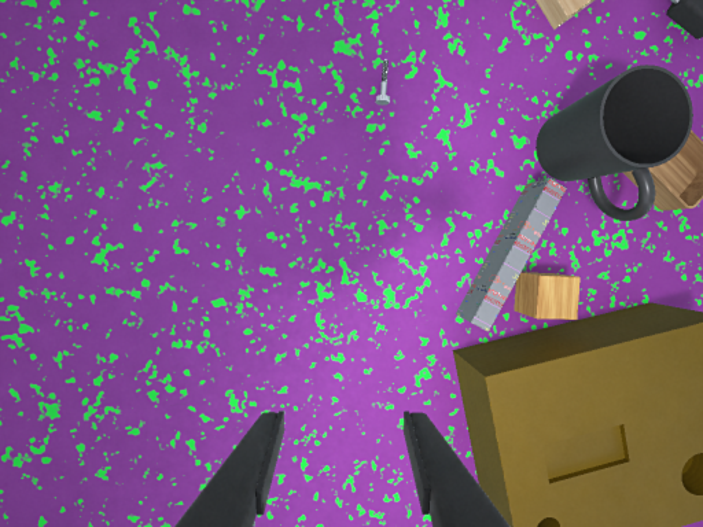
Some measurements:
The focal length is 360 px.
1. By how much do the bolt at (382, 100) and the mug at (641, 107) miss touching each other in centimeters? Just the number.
14.1
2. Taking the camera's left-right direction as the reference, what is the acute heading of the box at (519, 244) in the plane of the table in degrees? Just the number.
62
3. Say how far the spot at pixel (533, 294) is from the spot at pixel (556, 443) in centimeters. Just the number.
11.9
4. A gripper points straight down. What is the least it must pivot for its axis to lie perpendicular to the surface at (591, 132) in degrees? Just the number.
88
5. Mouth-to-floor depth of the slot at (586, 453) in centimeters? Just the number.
0.4
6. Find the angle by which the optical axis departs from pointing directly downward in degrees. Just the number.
6
